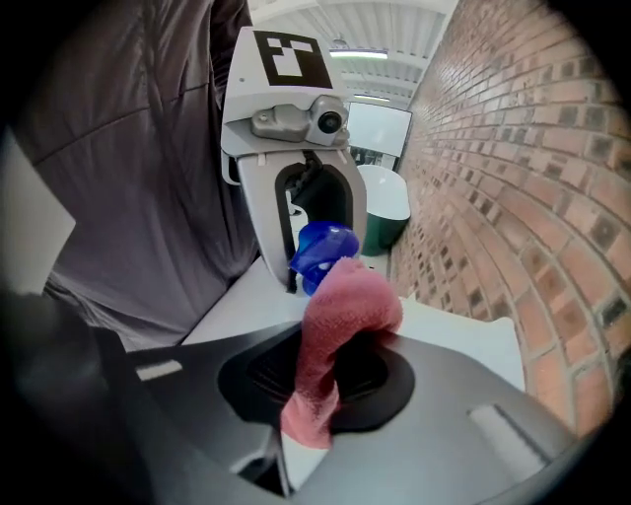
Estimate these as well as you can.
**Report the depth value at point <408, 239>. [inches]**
Looks like 41 inches.

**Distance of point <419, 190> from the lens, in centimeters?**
Approximately 107 centimeters.

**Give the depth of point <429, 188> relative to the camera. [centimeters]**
Approximately 85 centimeters.

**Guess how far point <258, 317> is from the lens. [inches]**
Estimated at 8 inches.

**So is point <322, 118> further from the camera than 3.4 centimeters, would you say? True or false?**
True

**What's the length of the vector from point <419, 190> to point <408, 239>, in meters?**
Straight line: 0.44 meters.

